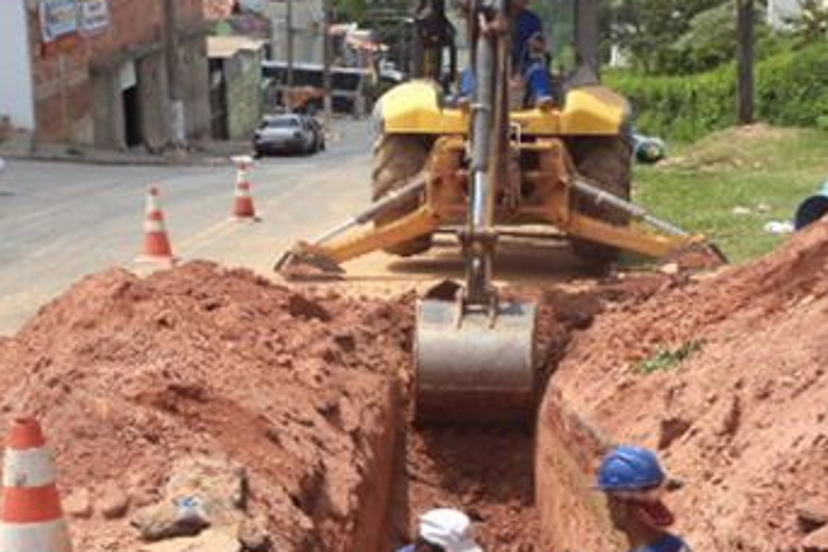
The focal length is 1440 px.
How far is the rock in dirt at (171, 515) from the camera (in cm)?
610.5
